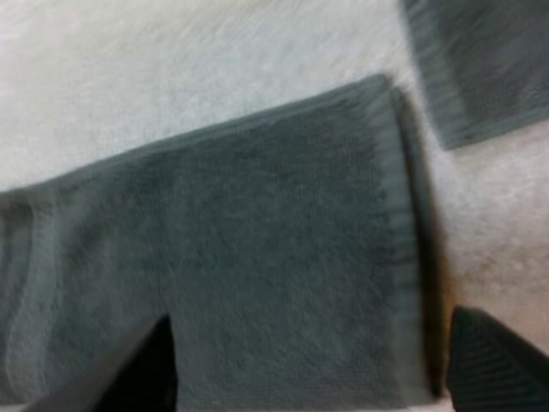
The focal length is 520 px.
**Now determine: the spot at pixel x=159, y=193 or the spot at pixel x=497, y=45, which is farther from the camera?**
the spot at pixel x=159, y=193

**How far is the spot at pixel x=96, y=172 from the spot at pixel x=451, y=195?**
0.212 m

**depth check: the spot at pixel x=229, y=295 beyond the spot at pixel x=451, y=195?**
yes

**the camera and the spot at pixel x=96, y=172 more than 0.1 m apart?**
yes

**Tell me the distance from the viewpoint to the spot at pixel x=198, y=249.**
0.276 m

**I'm checking: the spot at pixel x=510, y=110 further than 0.1 m from the camera?**
yes

**Can you measure the spot at pixel x=229, y=295 to the spot at pixel x=198, y=249?**
0.031 m

